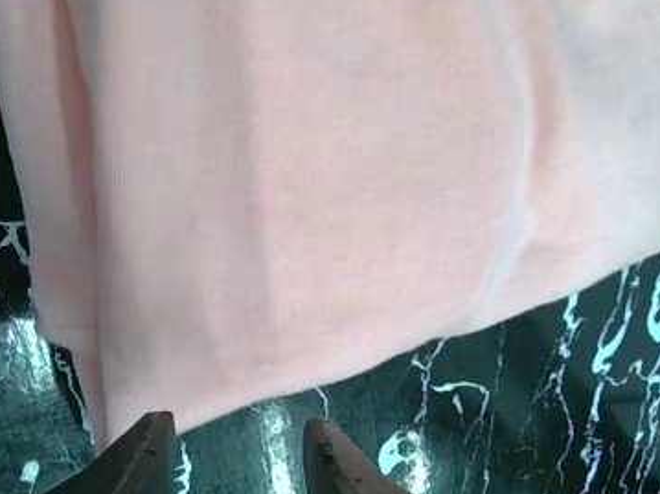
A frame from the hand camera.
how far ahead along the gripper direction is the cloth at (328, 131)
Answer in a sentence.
Along where the gripper points, the separation between its tips and the cloth at (328, 131) is 5.3 centimeters.
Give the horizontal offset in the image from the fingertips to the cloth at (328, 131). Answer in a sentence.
The sideways correction needed to align the end effector with the cloth at (328, 131) is 1.9 centimeters right.
